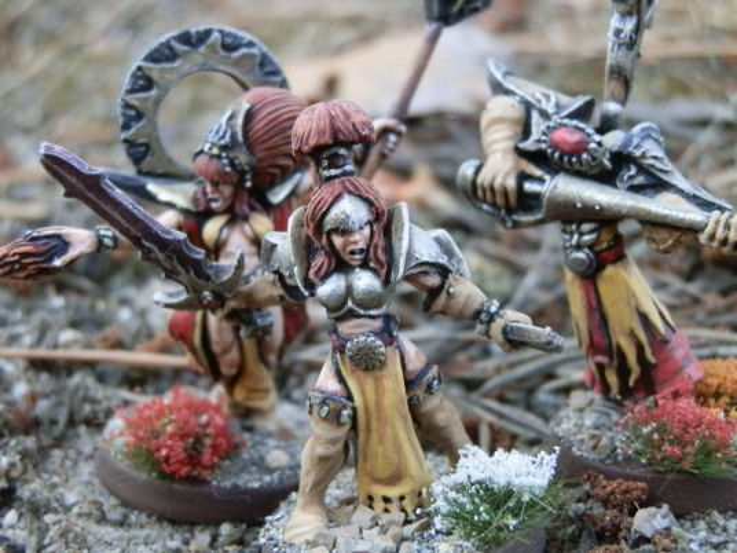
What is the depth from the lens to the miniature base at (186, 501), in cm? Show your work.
Edge pixels: (94, 458), (306, 437)
True span parallel to the image plane: about 2.4 cm
Span in the image = sqrt((306 - 94)^2 + (458 - 437)^2) = 213 px
Focal length: about 1300 px
Depth = focal length * true span / span in the image = 1300 * 2.4 / 213 = 14.6 cm
